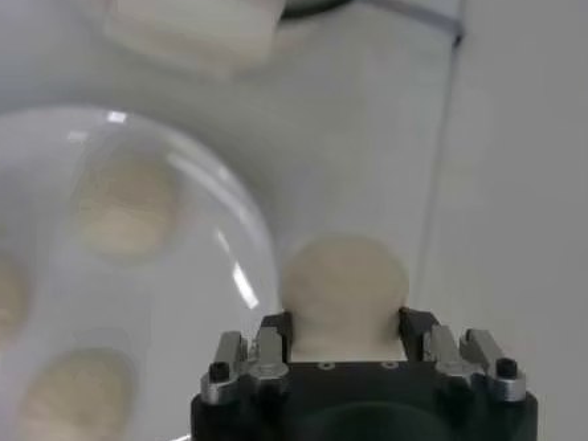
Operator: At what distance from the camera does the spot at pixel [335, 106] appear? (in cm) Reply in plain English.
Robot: The distance between the lens and the spot at pixel [335, 106] is 48.2 cm.
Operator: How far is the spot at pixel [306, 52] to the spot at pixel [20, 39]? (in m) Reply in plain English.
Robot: The distance separating the spot at pixel [306, 52] and the spot at pixel [20, 39] is roughly 0.256 m.
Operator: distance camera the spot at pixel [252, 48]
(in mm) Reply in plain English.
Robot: The spot at pixel [252, 48] lies at roughly 246 mm from the camera.
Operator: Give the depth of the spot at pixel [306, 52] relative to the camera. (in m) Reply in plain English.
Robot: The camera sees the spot at pixel [306, 52] at a depth of 0.468 m.
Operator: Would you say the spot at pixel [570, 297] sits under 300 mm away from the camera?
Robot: nope
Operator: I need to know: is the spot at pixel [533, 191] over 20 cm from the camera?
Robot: yep
